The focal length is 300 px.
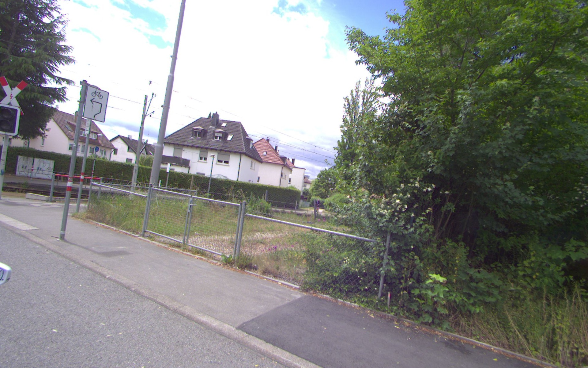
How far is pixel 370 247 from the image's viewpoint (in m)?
4.74

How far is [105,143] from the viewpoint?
58.0 meters

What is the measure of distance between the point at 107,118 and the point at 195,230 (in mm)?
3459

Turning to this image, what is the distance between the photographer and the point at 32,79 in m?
21.6

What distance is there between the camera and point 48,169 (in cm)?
2201

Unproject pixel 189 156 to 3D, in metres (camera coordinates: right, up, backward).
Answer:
(-14.41, 4.71, -41.05)

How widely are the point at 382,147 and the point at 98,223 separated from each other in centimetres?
749

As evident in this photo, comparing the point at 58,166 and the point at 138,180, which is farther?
the point at 138,180

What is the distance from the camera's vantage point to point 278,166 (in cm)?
5512

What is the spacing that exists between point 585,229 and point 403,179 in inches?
113

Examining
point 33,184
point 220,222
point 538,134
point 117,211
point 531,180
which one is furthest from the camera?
point 33,184

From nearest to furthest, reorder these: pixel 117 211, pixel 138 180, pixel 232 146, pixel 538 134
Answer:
pixel 538 134, pixel 117 211, pixel 138 180, pixel 232 146

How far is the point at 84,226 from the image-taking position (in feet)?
24.9

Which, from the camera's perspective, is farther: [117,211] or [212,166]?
[212,166]

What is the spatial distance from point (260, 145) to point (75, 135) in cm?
3140

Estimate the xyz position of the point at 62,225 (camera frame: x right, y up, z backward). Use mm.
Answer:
(-5719, -792, -7425)

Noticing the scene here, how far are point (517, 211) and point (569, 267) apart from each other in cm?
136

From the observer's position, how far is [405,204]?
422 centimetres

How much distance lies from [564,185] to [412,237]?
10.9ft

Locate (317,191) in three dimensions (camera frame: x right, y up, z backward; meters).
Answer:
(5.13, 0.09, -70.35)

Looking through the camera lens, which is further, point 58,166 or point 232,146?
point 232,146

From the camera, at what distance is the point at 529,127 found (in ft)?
11.8

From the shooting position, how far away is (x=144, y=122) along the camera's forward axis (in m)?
21.9
